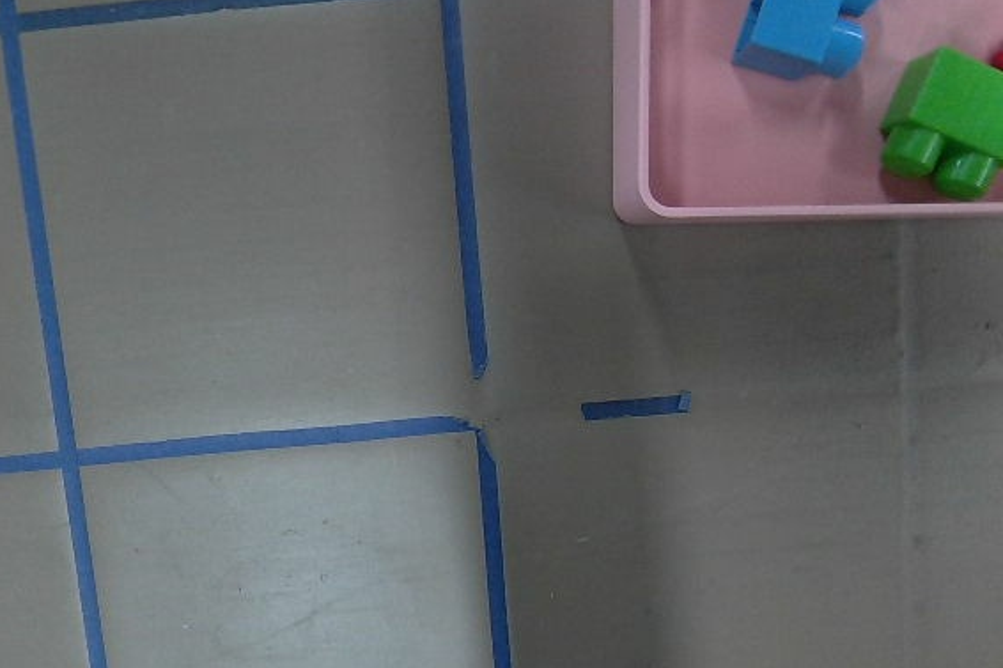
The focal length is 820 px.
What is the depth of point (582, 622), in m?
0.48
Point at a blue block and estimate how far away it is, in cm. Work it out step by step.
Position in the image: (796, 36)
Endpoints: (741, 36), (865, 36)
Size in pixels = 865 - 741 = 124 px
Physical size: about 6.1 cm
Depth = focal length * physical size / size in pixels = 820 * 6.1 / 124 = 40.3 cm
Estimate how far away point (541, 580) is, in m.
0.48
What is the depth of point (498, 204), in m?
0.46
